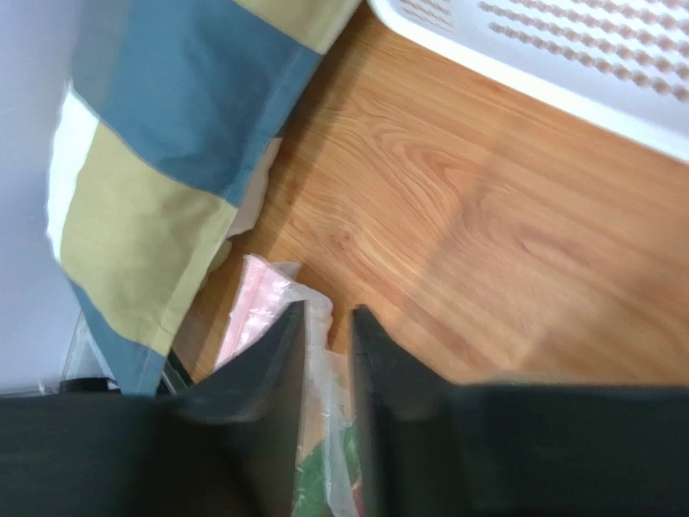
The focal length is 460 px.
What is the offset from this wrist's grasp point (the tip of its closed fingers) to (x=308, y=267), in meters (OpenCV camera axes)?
(-0.031, -0.008, 0.310)

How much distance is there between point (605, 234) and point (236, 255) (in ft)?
1.24

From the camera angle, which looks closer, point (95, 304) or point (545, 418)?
point (545, 418)

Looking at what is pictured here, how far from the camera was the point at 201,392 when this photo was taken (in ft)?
0.26

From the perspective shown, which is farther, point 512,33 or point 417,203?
point 417,203

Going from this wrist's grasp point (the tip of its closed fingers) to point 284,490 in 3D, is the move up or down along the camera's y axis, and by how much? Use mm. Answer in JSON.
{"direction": "down", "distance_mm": 22}

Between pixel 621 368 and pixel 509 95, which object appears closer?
pixel 621 368

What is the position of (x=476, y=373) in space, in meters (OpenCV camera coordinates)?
(0.096, 0.084, 0.340)

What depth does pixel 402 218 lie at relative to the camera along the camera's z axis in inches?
15.37

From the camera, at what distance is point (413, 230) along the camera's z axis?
383 millimetres

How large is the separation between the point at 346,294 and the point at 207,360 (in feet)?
0.79

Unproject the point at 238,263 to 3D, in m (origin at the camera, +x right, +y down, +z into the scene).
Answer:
(-0.123, 0.006, 0.533)

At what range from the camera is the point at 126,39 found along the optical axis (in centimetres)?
39.7

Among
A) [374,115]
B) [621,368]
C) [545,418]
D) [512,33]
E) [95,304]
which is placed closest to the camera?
[545,418]

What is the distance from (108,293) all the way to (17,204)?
12.13 inches

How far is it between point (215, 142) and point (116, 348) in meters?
0.27

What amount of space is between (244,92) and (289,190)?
11.6 centimetres

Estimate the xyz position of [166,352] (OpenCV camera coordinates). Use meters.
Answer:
(-0.197, 0.104, 0.503)

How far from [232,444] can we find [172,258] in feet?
1.47

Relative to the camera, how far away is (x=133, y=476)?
0.03 metres

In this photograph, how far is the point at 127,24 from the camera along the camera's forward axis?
0.39 meters

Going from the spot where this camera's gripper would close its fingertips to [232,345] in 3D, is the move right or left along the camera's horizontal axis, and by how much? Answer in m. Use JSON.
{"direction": "left", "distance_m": 0.097}

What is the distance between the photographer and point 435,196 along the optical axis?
37.1 cm

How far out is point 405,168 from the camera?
0.39 meters

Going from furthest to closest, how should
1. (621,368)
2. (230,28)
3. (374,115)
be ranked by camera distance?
(374,115), (230,28), (621,368)

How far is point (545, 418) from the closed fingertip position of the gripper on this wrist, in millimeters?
118

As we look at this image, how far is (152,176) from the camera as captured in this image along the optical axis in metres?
0.42
